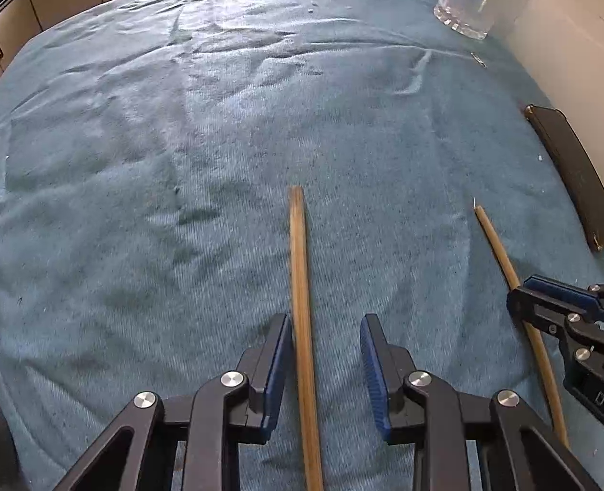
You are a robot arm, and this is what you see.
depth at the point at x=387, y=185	6 in
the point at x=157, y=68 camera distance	7 in
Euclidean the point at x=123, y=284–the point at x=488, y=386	8 in
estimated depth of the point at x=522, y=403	2 in
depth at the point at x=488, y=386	5 in
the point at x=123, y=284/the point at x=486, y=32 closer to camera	The point at x=123, y=284
